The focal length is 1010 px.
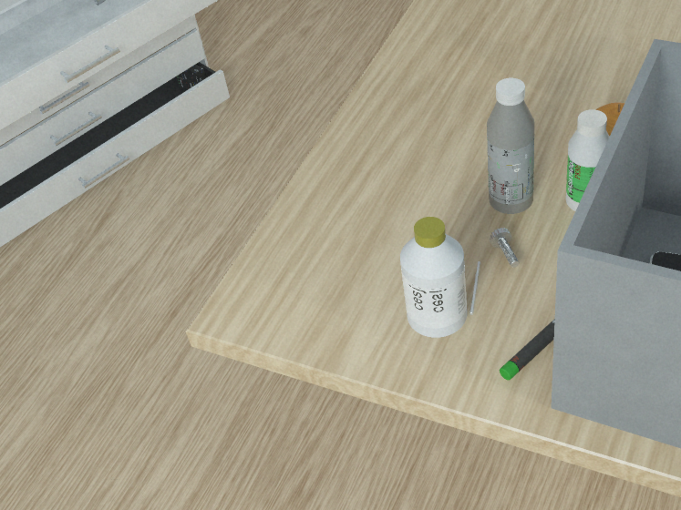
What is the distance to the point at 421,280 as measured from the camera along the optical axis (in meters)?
0.98

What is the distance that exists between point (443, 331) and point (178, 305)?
1136mm

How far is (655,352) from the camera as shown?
841 mm

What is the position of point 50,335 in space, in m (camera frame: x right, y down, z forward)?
(-0.594, 0.165, 2.069)

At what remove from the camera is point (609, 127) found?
112.9 cm

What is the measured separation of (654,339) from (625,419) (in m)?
0.12

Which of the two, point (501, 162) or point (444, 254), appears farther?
point (501, 162)

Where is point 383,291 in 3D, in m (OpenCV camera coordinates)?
(0.046, 0.040, 1.094)

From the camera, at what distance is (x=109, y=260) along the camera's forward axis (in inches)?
86.50

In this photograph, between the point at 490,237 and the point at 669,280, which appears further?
the point at 490,237

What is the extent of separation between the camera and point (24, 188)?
238.8 cm

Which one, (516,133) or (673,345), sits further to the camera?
(516,133)

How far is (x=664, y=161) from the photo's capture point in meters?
1.07

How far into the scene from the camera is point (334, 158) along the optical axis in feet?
4.12

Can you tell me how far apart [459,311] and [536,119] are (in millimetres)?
346

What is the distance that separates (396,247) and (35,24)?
1.37 metres

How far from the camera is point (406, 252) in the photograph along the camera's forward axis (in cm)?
99.2
